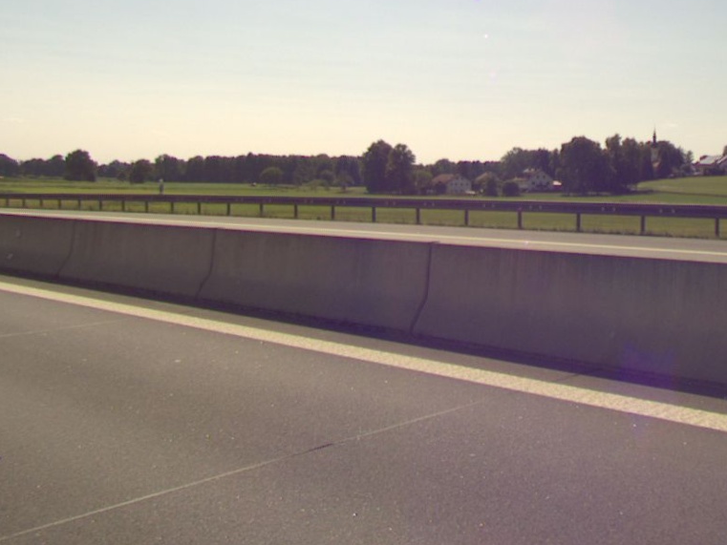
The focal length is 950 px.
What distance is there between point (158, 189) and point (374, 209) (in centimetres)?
1284

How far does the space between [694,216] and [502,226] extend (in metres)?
5.77

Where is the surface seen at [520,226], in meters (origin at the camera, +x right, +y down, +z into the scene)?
(4.23, -1.17, 25.30)

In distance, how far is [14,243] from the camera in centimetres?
1518

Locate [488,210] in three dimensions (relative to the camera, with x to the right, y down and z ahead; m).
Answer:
(3.42, -1.62, 25.59)

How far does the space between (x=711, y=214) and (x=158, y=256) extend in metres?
13.3

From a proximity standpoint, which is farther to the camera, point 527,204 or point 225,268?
point 527,204

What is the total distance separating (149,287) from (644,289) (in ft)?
22.3

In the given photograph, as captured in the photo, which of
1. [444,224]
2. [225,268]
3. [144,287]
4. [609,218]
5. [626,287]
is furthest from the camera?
[444,224]

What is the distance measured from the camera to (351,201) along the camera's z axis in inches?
1182

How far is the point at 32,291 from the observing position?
1284 cm

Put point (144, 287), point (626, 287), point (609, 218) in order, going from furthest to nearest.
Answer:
point (609, 218) → point (144, 287) → point (626, 287)

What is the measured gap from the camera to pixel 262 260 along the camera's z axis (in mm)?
10362

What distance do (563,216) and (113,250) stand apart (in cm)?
1361

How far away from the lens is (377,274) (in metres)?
8.94

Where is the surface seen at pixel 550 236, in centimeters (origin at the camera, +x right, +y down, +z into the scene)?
(455, -83, 2270)

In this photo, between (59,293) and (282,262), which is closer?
(282,262)

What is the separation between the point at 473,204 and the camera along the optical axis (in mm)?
26058

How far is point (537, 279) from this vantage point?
7.48 meters

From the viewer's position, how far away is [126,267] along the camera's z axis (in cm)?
1250

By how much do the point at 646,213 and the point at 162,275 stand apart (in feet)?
44.6

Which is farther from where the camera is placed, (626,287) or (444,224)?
(444,224)

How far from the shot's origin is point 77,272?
13.3m
